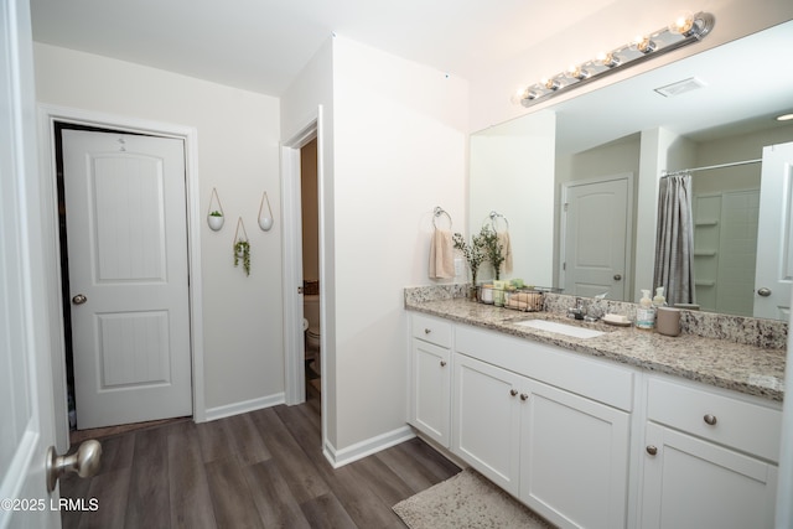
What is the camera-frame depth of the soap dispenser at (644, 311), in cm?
158.1
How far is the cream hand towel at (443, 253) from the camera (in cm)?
231.8
